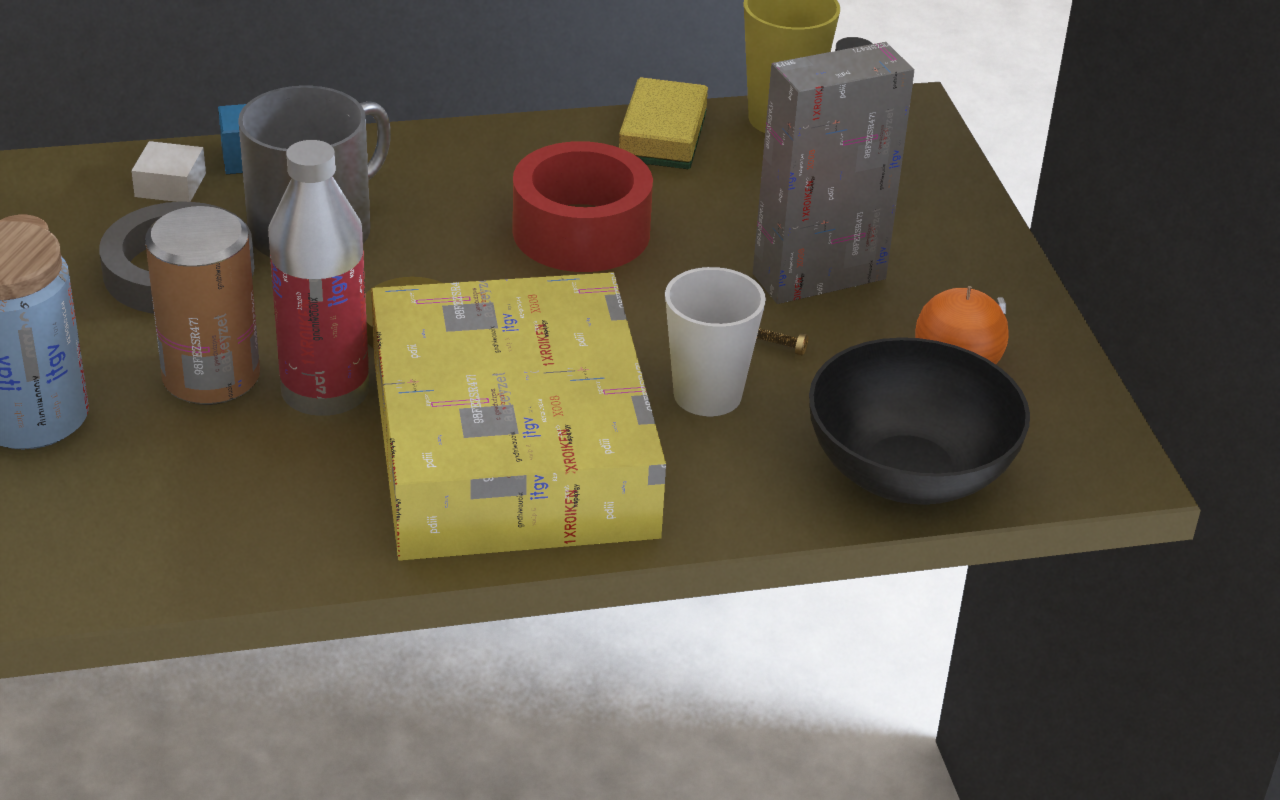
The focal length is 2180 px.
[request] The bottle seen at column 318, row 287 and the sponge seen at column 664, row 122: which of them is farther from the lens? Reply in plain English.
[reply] Between the bottle seen at column 318, row 287 and the sponge seen at column 664, row 122, the one lying at greater depth is the sponge.
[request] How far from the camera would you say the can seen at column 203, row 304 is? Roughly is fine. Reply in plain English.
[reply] The camera sees the can seen at column 203, row 304 at a depth of 1.4m.
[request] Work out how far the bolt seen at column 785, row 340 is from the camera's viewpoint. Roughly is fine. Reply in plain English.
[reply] The estimated depth of the bolt seen at column 785, row 340 from the camera is 1.5m.
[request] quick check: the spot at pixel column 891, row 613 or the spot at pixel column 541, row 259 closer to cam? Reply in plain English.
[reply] Comparing how far the spot at pixel column 891, row 613 and the spot at pixel column 541, row 259 are from the camera, the nearer is the spot at pixel column 541, row 259.
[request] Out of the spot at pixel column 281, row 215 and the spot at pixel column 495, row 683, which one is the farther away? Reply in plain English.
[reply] When the spot at pixel column 281, row 215 and the spot at pixel column 495, row 683 are compared by camera distance, the farther is the spot at pixel column 495, row 683.
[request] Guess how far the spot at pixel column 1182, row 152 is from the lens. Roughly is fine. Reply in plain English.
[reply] The camera sees the spot at pixel column 1182, row 152 at a depth of 1.7m.
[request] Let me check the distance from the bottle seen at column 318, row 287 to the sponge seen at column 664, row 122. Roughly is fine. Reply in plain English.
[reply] The vector from the bottle seen at column 318, row 287 to the sponge seen at column 664, row 122 has a length of 0.4m.
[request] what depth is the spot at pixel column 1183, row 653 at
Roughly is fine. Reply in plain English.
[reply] The spot at pixel column 1183, row 653 lies at roughly 1.7m from the camera.
